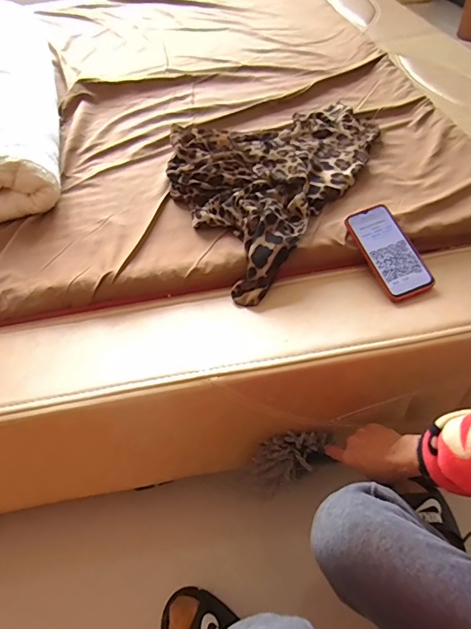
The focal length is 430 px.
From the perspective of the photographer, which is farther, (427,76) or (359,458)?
(427,76)

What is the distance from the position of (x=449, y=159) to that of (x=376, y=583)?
2.566 feet

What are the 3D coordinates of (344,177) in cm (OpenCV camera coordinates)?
(21.2, -26.5, 83.1)

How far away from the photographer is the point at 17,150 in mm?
857

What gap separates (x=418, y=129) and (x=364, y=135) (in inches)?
5.13

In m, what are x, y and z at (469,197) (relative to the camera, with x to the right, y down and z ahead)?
(0.412, -0.205, 0.754)

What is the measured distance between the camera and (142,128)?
1.091m

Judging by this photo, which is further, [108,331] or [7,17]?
[7,17]

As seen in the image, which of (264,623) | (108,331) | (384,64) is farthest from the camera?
(384,64)

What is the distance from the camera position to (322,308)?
66.7 centimetres

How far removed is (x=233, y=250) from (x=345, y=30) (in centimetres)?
110.3

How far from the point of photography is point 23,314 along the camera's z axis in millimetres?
698

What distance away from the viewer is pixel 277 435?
28.12 inches

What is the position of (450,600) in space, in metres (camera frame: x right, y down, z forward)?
(0.206, 0.274, 0.411)

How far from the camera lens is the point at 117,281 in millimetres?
698

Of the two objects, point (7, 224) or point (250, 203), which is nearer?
point (250, 203)

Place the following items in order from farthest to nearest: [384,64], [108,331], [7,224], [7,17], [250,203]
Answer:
[7,17] → [384,64] → [7,224] → [250,203] → [108,331]

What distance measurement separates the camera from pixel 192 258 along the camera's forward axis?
73.2cm

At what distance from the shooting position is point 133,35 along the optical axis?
5.334 feet

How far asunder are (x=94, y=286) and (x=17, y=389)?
0.640ft

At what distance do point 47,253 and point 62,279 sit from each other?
0.352 ft

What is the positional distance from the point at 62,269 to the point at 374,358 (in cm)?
53.8

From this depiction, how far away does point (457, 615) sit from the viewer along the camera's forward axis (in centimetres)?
40.6
